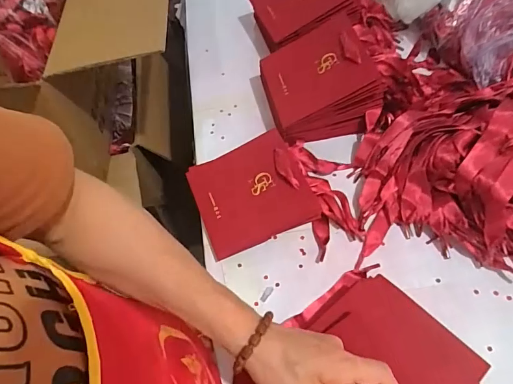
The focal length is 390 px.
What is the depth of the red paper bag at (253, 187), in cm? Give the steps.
Endpoints: (201, 220), (303, 175)
Physical size ~ 14.4 cm
Size in pixels = sqrt((303 - 201)**2 + (220 - 175)**2) = 111 px
Distance = focal length * physical size / size in pixels = 390 * 14.4 / 111 = 50.6 cm
